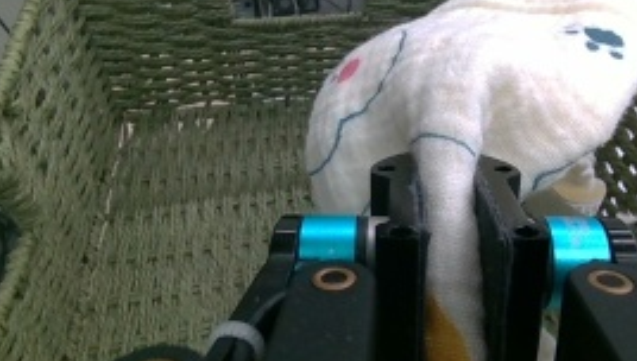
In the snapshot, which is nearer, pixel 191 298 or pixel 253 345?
pixel 253 345

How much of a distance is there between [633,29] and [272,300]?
0.416 ft

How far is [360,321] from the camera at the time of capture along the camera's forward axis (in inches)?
2.42

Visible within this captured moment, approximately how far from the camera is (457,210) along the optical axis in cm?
9.4

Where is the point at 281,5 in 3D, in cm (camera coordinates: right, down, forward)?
(-10.1, -50.7, 150.9)

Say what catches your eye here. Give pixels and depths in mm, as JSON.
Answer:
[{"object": "cloth", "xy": [502, 67], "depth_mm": 117}]

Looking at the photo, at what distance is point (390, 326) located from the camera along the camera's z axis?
8.0 cm

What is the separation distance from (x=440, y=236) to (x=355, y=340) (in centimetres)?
4.0

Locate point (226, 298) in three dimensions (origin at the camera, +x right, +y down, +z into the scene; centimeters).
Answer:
(-4.5, 5.9, 26.8)

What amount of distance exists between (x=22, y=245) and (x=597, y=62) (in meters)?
0.214

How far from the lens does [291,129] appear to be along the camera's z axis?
346 millimetres

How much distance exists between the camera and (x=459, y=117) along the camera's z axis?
106mm

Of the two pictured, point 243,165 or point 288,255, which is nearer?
point 288,255

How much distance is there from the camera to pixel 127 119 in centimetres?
35.5

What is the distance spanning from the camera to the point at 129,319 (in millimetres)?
264

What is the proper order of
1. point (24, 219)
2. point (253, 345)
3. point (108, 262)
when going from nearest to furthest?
point (253, 345) < point (24, 219) < point (108, 262)

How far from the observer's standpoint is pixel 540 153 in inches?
4.61

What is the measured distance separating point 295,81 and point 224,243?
12.4 cm
